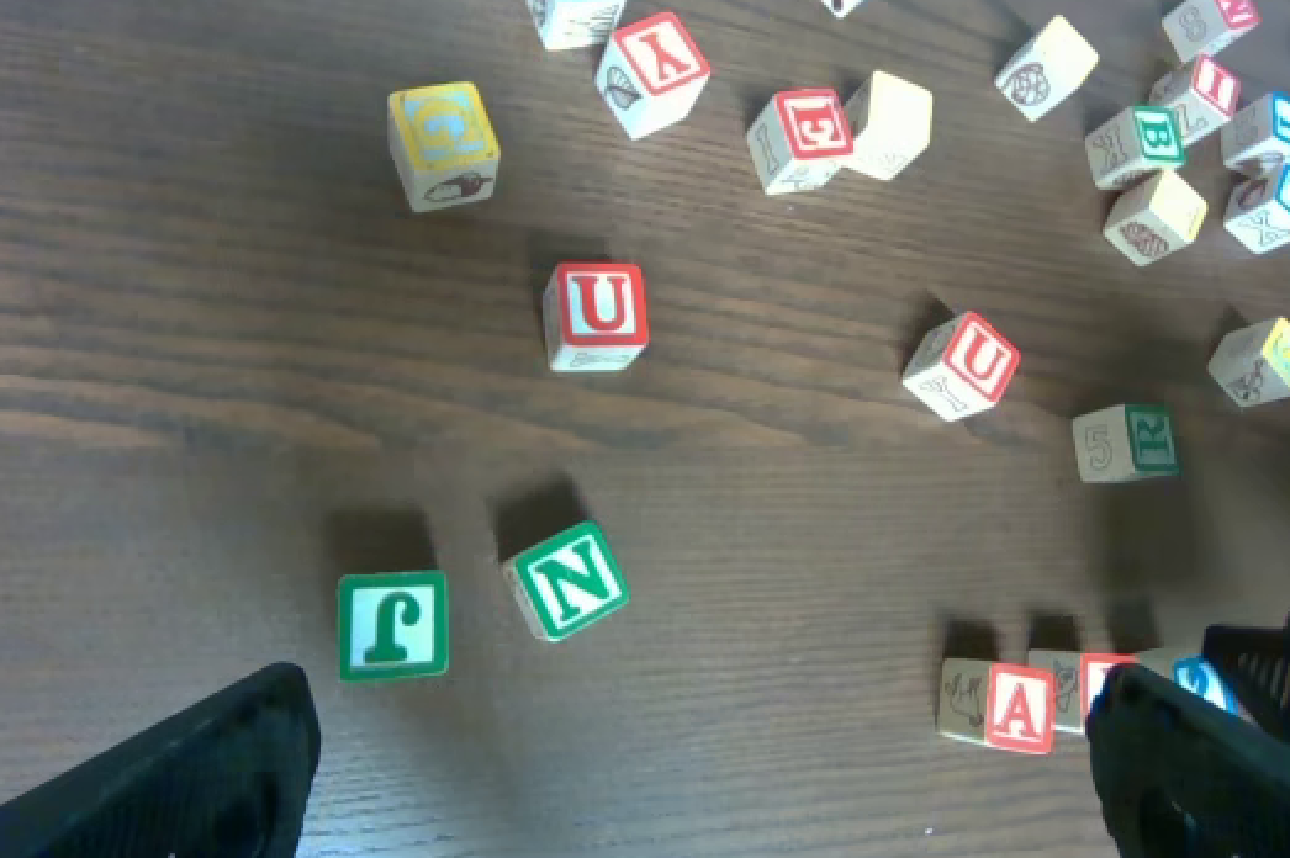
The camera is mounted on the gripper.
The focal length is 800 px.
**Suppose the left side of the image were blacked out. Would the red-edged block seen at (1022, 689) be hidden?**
no

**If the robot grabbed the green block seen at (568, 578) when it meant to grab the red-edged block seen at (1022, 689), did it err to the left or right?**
left

